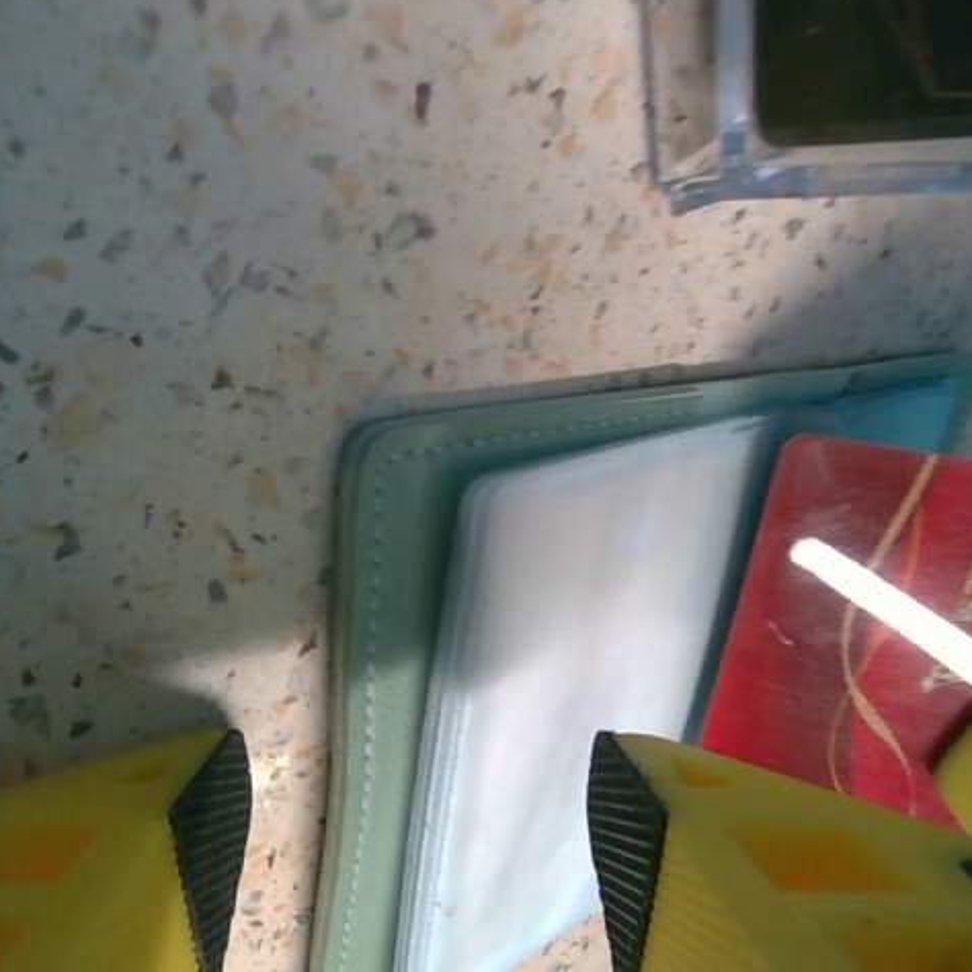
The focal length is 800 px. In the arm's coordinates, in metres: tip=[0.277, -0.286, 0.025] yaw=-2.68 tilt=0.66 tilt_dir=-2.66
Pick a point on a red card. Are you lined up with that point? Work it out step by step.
Red card: at (829, 696)
Going straight down, the gripper lands at: (361, 713)
Gap right in the image ≈ 0.074 m
Gap up in the image ≈ -0.018 m (as if seen from straight overhead; perspective puts the point's pixel above the landing spot)
Image right, in the arm's axes = (cos(yaw), sin(yaw)) = (cos(-2.68), sin(-2.68)) = (-0.895, -0.445)
Image up, in the arm's axes = (-sin(yaw), cos(yaw)) = (0.445, -0.895)
Move = gap right * image right + gap up * image up = 0.074 * (-0.895, -0.445) + (-0.018) * (0.445, -0.895) = (-0.074, -0.017) m
Target = tip + move = (0.277, -0.286) + (-0.074, -0.017) = (0.203, -0.303) m
Length of the move = sqrt((-0.074)^2 + (-0.017)^2) = 0.076 m
Lined up (within 0.02 m)? 0.076 >= 0.02, so no
